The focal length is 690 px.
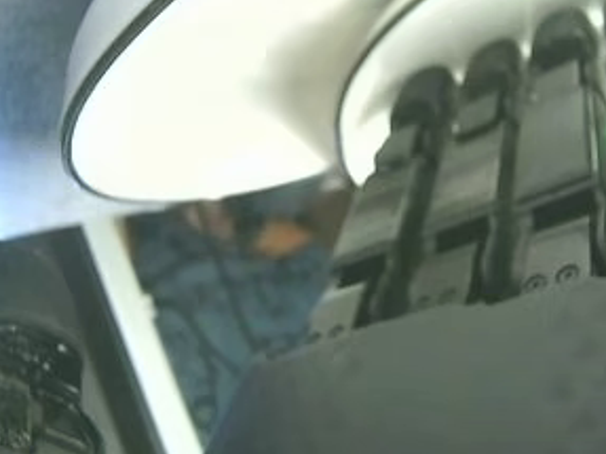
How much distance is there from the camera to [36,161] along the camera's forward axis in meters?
0.213

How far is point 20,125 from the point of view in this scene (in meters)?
0.183

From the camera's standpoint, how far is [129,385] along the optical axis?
1.813 feet

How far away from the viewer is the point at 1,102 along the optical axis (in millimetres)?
166
